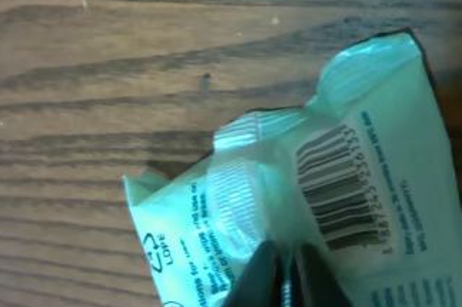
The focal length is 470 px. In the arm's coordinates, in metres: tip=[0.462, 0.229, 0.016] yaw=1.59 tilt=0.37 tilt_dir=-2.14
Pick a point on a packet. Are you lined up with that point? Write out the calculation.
Packet: pixel (404, 244)
Spot straight below the gripper: (314, 215)
Offset right in the image ~ 0.023 m
Offset up in the image ~ 0.007 m (measured in the arm's xy plane; from this camera angle, the point appears below the landing spot)
Image right, in the arm's axes = (cos(yaw), sin(yaw)) = (cos(1.59), sin(1.59)) = (-0.019, 1.000)
Image up, in the arm's axes = (-sin(yaw), cos(yaw)) = (-1.000, -0.019)
Move = offset right * image right + offset up * image up = 0.023 * (-0.019, 1.000) + 0.007 * (-1.000, -0.019) = (-0.007, 0.023) m
New position = tip + move = (0.462, 0.229) + (-0.007, 0.023) = (0.455, 0.252) m
Distance to move = sqrt((-0.007)**2 + 0.023**2) = 0.024 m
Lined up (within 0.02 m)? 0.024 >= 0.02, so no
